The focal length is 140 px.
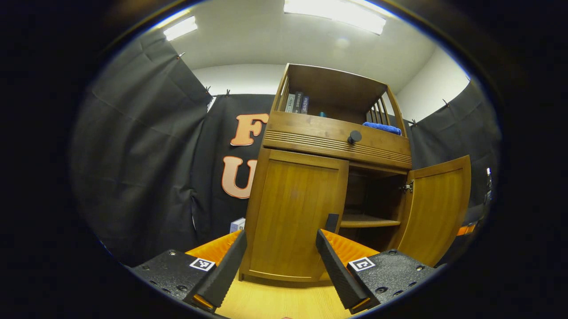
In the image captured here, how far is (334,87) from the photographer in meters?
0.713

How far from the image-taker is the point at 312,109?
2.880 feet

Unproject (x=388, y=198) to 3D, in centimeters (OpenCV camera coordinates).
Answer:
(47.0, 18.9, 48.5)

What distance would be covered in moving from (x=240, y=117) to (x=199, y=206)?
2.844 feet

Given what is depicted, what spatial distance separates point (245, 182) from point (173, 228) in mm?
685

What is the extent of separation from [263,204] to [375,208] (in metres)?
0.572

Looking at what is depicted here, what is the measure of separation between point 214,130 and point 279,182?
36.32 inches

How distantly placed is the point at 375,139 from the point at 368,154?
0.255 feet

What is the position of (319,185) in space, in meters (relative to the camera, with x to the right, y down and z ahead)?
(0.106, 0.079, 0.399)

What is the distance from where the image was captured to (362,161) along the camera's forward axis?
0.417 meters

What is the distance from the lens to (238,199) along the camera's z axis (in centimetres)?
91.9

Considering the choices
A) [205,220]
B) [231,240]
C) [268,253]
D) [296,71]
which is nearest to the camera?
[231,240]

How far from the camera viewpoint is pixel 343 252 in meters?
0.092

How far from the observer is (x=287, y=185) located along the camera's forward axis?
40.4 centimetres

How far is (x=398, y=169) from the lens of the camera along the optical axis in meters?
0.396

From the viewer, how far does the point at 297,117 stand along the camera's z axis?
473mm

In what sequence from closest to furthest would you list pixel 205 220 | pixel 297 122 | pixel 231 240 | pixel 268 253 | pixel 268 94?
pixel 231 240, pixel 268 253, pixel 297 122, pixel 205 220, pixel 268 94

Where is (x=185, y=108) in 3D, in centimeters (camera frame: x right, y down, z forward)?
(-75.2, -45.9, 82.9)

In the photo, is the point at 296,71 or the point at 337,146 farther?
the point at 296,71

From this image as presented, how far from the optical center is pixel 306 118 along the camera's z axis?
0.469 metres

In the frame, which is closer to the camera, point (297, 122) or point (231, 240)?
point (231, 240)

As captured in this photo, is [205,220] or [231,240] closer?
[231,240]

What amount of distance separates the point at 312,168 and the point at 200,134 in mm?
1011
